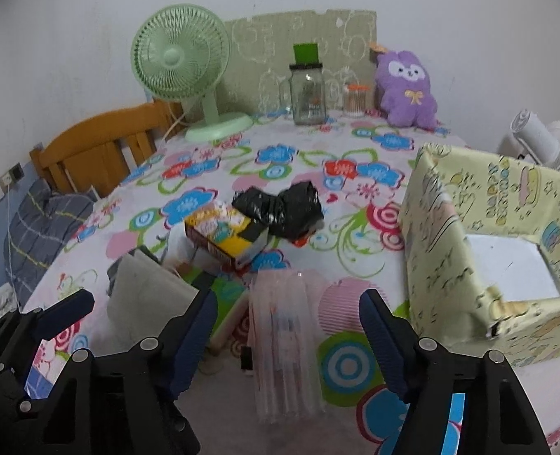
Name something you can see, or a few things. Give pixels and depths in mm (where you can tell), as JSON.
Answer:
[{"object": "clear pink air-cushion sheet", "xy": [286, 341]}, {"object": "white fan", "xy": [550, 143]}, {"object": "purple plush toy", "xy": [405, 90], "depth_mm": 443}, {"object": "colourful carton", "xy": [228, 234], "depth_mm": 227}, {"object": "black plastic bag", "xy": [282, 209], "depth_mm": 250}, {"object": "open box", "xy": [509, 242]}]

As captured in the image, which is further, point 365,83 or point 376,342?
point 365,83

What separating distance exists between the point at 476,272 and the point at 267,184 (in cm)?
29.3

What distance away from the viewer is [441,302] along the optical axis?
105 millimetres

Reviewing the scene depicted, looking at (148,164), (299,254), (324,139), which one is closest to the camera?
(299,254)

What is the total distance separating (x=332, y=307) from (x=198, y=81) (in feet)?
1.54

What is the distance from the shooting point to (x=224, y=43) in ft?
1.25

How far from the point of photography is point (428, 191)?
0.468 ft

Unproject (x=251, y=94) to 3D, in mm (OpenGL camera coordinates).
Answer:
(-79, 363, -625)

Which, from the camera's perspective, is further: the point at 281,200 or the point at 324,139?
the point at 324,139

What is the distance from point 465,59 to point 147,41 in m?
0.78

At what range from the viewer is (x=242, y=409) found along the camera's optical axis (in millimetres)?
137

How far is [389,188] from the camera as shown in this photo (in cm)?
30.6

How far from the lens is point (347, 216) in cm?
27.4

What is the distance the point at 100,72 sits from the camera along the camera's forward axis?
0.57m

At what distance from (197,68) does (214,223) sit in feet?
1.17

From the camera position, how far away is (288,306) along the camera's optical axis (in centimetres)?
16.6

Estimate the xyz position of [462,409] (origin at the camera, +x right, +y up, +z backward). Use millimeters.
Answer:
(121, -122, -103)
